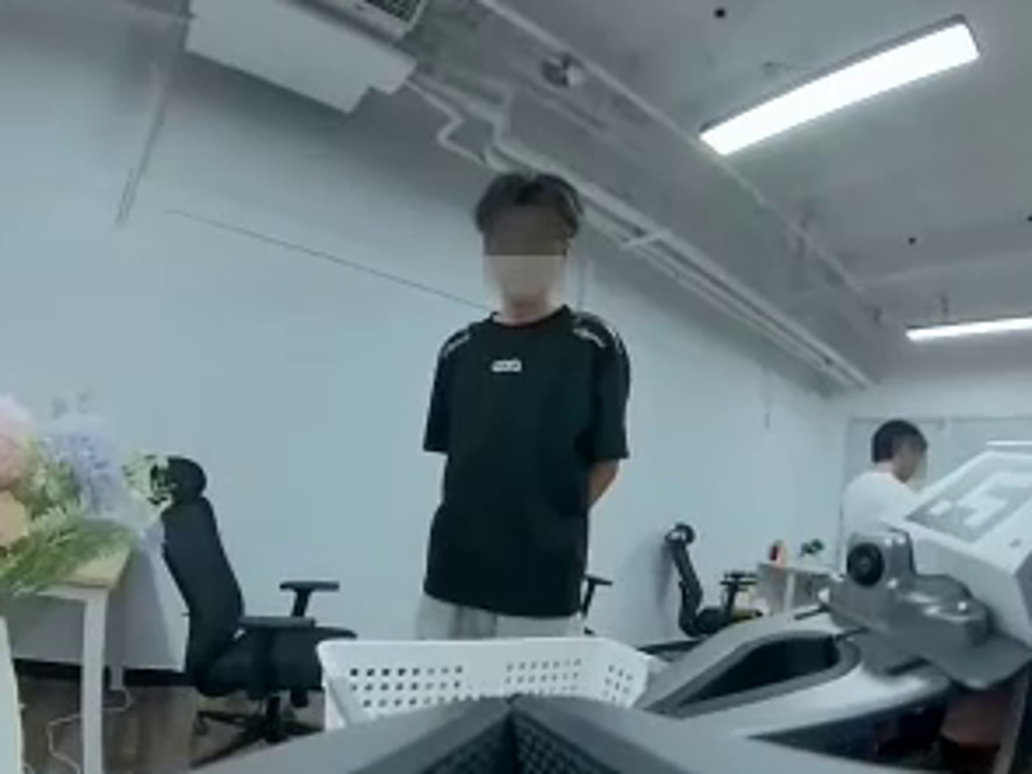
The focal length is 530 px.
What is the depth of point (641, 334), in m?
3.749
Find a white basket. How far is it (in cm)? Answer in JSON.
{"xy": [376, 681], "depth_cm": 48.0}
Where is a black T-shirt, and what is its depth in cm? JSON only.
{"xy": [529, 408], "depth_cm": 110.6}
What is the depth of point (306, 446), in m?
2.475
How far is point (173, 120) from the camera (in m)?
2.034
